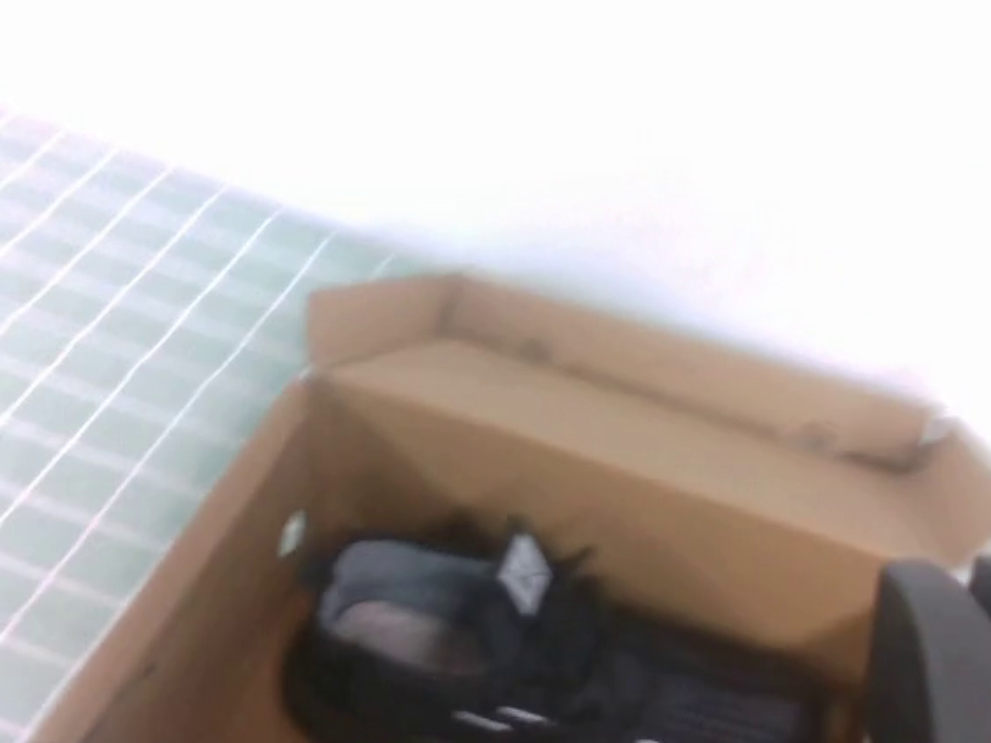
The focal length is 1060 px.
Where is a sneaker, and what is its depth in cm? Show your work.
Location: (435, 659)
Opposite edges: (315, 614), (819, 740)
Size in the image = sqrt((819 - 315)^2 + (740 - 614)^2) = 520 px
Actual size: about 29.0 cm
Distance from the camera = focal length * actual size / size in the image = 1060 * 29.0 / 520 = 59.1 cm
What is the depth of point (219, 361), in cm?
77.2
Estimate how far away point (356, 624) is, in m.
0.612
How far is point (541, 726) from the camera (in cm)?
57.3
